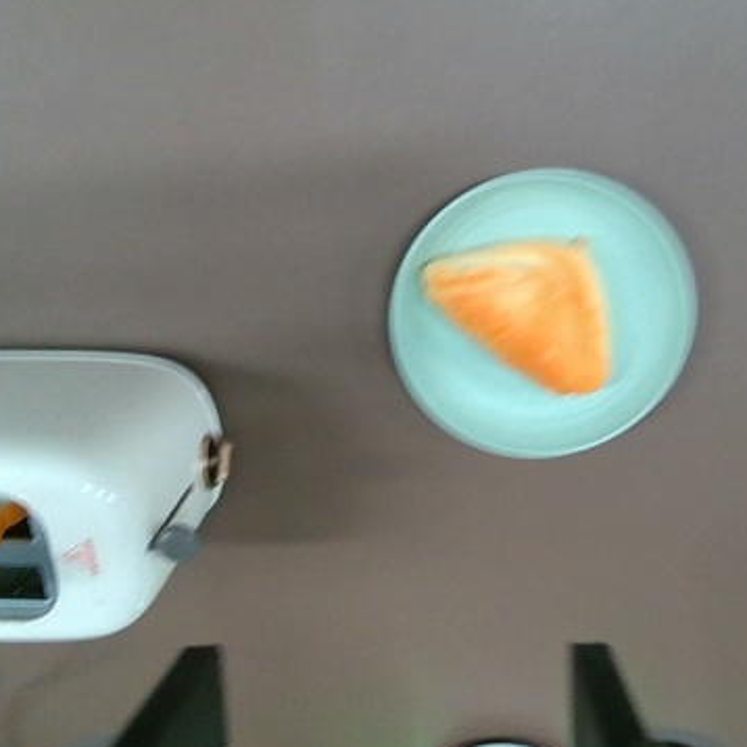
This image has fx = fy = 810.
Which item is bigger in physical size, the round pale green plate located at (489,405) or the wedge-shaped orange-brown pastry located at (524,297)?
The round pale green plate
With respect to the round pale green plate located at (489,405), what is the relative position of the wedge-shaped orange-brown pastry located at (524,297) along the camera's left/right, up/down and forward/back axes? Use m. Round it.
0.02 meters to the right, 0.07 meters up, 0.07 meters back
